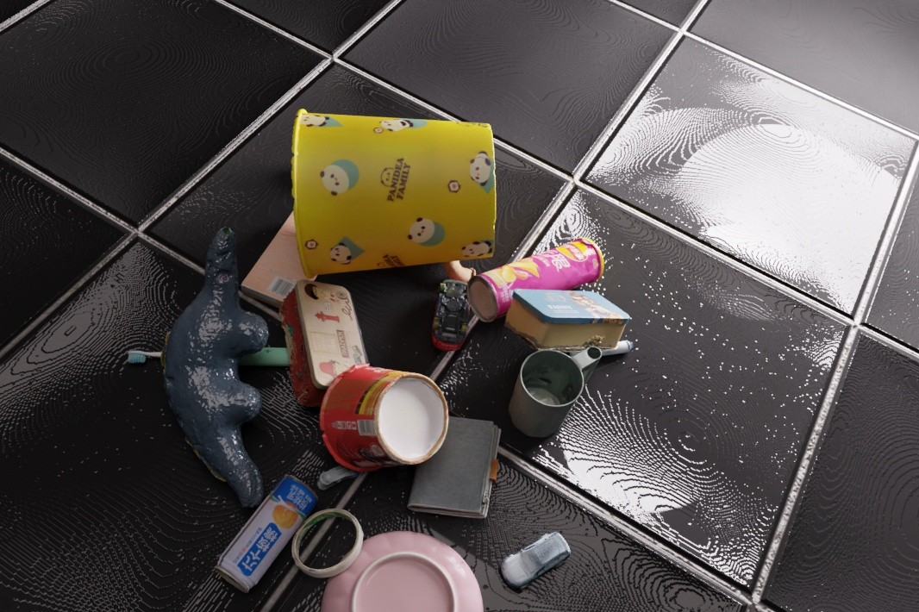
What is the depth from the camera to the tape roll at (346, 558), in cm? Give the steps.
Edges: (291, 543), (363, 543)
Physical span across the view ≈ 8.6 cm
Span in the image = 363 - 291 = 72 px
Focal length ≈ 790 px
Distance from the camera = focal length · physical span / span in the image = 790 · 8.6 / 72 = 94.4 cm
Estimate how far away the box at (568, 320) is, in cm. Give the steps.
Edges: (505, 316), (629, 322)
Physical span across the view ≈ 17.2 cm
Span in the image = √((629 - 505)² + (322 - 316)²) = 124 px
Distance from the camera = focal length · physical span / span in the image = 790 · 17.2 / 124 = 109.6 cm
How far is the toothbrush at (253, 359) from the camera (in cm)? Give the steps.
Edges: (126, 356), (289, 356)
Physical span across the view ≈ 22.2 cm
Span in the image = 289 - 126 = 163 px
Distance from the camera = focal length · physical span / span in the image = 790 · 22.2 / 163 = 107.6 cm
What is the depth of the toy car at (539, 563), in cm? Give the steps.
Edges: (503, 578), (566, 541)
Physical span across the view ≈ 9.0 cm
Span in the image = √((566 - 503)² + (578 - 541)²) = 73 px
Distance from the camera = focal length · physical span / span in the image = 790 · 9.0 / 73 = 97.4 cm
